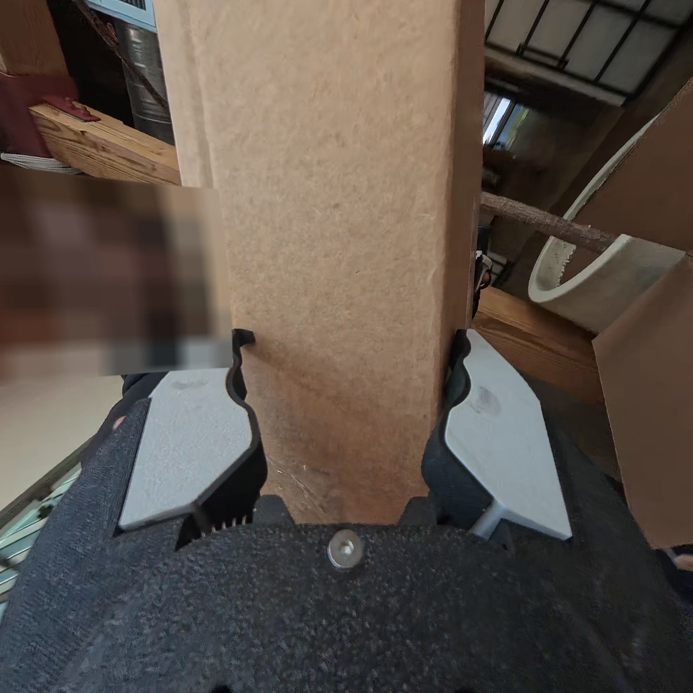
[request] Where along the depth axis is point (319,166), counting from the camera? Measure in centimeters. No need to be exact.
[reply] 9 cm
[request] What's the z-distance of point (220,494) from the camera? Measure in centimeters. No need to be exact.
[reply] 6 cm
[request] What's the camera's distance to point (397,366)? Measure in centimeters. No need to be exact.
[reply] 10 cm
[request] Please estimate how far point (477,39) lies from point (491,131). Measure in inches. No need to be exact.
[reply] 217 in
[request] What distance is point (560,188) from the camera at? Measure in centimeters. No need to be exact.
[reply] 341 cm
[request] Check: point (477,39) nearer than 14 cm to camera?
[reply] yes
